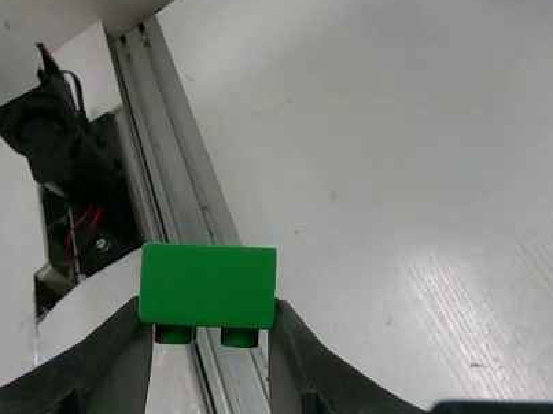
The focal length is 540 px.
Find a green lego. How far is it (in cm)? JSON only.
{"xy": [192, 285], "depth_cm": 12.6}
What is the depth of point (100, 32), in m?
0.701
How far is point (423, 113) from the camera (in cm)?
41.6
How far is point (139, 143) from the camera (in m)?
0.575
